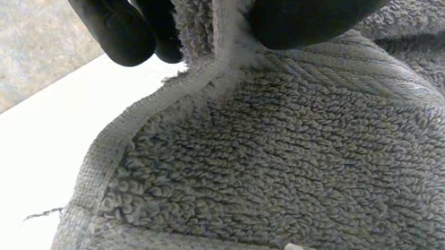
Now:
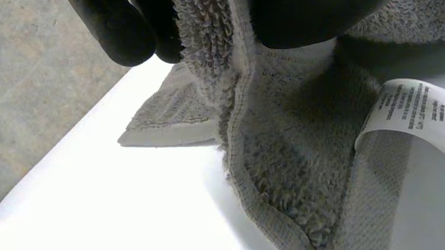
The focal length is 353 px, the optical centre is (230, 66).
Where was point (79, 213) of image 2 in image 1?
[49, 167]
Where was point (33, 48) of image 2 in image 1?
out of view
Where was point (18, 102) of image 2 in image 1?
[16, 41]
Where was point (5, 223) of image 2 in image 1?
out of view
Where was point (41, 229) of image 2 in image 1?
[11, 170]
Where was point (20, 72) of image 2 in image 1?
[25, 13]
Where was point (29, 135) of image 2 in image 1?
[19, 75]
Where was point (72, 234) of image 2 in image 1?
[39, 185]
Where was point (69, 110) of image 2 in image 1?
[63, 61]
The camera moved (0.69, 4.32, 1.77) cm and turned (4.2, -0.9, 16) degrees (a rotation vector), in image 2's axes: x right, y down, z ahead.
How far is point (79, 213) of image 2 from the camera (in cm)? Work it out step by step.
Match in image 1: (49, 167)
Lens distortion: small
Without the rotation = (49, 167) rotated by (-4.2, 0.9, -16) degrees = (90, 241)
Shift in y = 241 - 213 = 28 px
Pixels from centre = 241 - 66 = 175 px
Depth = (focal length × move down - pixels from centre × move ahead) / shift = (353 × 4.32 - 175 × 1.77) / 28 = (1524.96 - 309.75) / 28 = 1215.21 / 28 = 43.4 cm
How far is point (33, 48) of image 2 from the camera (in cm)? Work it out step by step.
Match in image 1: out of view, so can't triangulate
Depth by eye ≈ 59.9 cm
